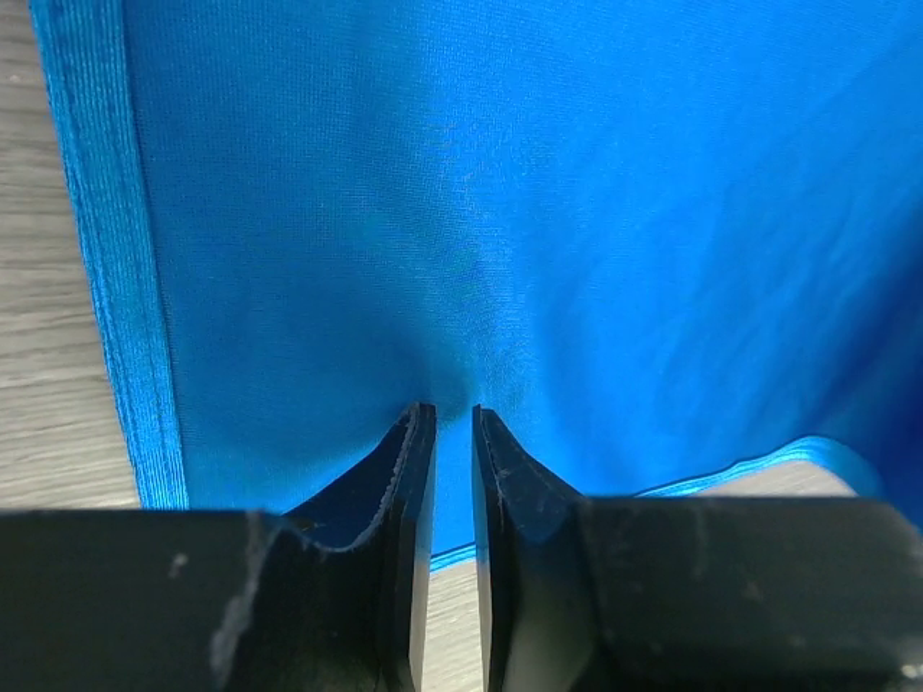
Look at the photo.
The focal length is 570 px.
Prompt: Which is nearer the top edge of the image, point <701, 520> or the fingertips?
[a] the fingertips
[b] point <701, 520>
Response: a

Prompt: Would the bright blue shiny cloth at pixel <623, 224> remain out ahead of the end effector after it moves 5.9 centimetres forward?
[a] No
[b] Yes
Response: a

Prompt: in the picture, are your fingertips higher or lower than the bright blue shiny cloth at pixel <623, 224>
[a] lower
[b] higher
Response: a

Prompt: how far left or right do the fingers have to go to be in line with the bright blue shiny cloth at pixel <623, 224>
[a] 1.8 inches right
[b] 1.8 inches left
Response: a

